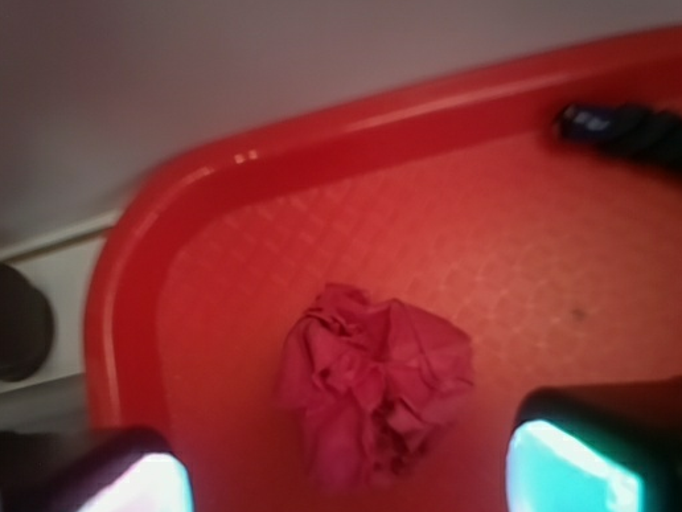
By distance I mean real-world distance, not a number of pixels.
The estimated distance from the point at column 241, row 461 to the point at column 233, row 470 is 0.4cm.
The Euclidean distance from the point at column 483, row 170 to the point at column 591, row 162 measures 3.9cm.
The image puts the point at column 591, row 162 at a depth of 15.2cm.
The point at column 233, row 470 sits 14.8cm from the camera.
The estimated depth of the point at column 529, row 307 from the camera is 14.7cm.
